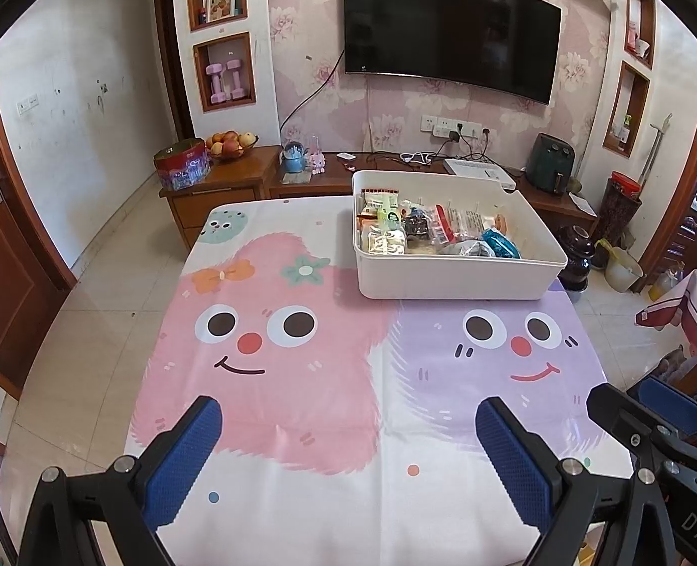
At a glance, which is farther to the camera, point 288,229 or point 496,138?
point 496,138

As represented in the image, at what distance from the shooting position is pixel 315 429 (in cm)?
30.4

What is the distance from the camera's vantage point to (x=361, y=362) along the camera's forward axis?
363 mm

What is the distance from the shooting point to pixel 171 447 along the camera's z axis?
6.9 cm

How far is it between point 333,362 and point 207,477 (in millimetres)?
204

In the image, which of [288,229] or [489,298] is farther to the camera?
[288,229]

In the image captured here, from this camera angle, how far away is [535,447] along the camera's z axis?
69 mm

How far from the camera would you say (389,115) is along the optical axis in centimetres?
144.0

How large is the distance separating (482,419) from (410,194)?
52.0cm

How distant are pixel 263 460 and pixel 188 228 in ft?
4.31

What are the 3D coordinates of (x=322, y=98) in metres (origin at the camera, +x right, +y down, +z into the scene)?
(-0.129, -0.953, 1.376)

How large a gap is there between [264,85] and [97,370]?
1571 mm

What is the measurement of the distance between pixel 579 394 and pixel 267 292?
47.6cm

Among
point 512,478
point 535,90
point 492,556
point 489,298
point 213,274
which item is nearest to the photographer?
point 512,478

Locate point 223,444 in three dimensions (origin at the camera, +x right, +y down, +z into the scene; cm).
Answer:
(-13.9, 17.6, 28.7)

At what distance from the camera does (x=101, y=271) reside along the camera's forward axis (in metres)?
1.55

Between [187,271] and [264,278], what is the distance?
15.3 cm

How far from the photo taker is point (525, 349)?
368 millimetres

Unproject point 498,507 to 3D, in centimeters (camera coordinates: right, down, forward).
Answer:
(15.9, 22.8, 22.9)

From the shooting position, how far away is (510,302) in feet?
1.41

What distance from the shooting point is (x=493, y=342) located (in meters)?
0.38

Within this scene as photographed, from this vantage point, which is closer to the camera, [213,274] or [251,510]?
[251,510]

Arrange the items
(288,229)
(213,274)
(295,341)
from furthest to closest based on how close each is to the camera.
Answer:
(288,229)
(213,274)
(295,341)
